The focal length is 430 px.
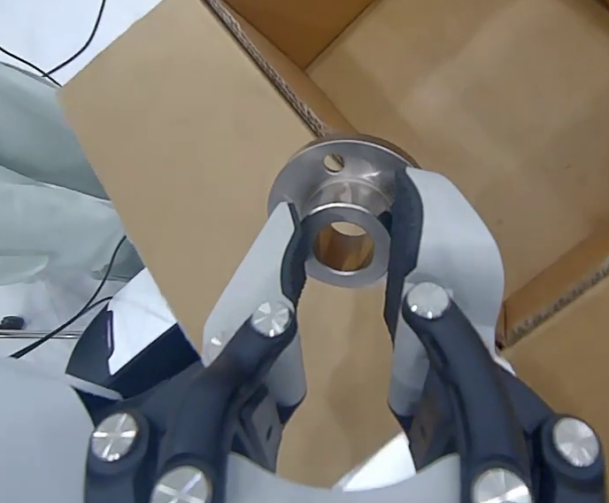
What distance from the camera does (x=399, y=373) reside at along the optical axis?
9.1 cm

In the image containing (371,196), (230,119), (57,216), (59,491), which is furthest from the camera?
(57,216)

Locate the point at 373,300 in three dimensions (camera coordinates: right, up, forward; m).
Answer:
(0.033, -0.024, 0.213)

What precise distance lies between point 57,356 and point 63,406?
1166 millimetres

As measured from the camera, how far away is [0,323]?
1.470 metres

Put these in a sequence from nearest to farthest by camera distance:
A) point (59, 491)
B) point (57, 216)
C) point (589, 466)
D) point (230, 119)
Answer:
point (589, 466), point (230, 119), point (59, 491), point (57, 216)

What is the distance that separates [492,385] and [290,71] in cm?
29.9

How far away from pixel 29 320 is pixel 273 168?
1.548 metres

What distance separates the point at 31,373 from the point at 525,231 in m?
0.424

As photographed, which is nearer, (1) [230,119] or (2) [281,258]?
(2) [281,258]

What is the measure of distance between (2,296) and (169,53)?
162.8 centimetres

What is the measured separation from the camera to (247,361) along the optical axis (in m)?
0.084

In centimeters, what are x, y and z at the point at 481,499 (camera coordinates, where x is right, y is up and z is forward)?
(2.4, -3.4, 5.7)

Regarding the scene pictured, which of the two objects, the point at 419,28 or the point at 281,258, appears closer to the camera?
the point at 281,258

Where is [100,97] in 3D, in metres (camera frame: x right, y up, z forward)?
(-0.136, 0.101, 0.285)

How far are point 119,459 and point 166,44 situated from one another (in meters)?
0.268

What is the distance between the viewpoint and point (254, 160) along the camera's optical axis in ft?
0.796

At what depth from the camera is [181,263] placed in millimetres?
247

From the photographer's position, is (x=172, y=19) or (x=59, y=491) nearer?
(x=172, y=19)

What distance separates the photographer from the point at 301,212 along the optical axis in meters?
0.127

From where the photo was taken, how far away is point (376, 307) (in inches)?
8.34

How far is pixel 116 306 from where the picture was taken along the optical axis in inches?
34.66

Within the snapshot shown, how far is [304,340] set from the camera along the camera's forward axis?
22.1 centimetres
